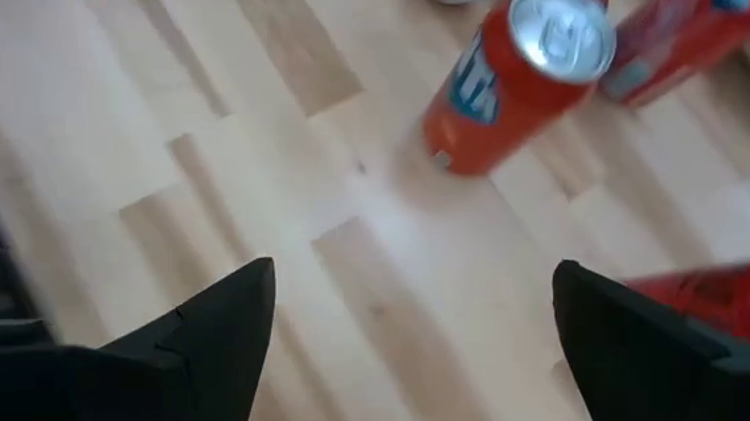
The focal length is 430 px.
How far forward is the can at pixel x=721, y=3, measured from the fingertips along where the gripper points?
18.3 centimeters.
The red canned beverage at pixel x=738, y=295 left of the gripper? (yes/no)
No.
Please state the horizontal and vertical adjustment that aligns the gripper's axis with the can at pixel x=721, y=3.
19.4 centimeters to the right and 8.0 centimeters up.
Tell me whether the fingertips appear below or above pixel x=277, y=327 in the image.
Above.
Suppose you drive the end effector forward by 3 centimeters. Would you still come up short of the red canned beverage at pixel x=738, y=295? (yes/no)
Yes.
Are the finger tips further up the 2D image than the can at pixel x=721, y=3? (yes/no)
No.
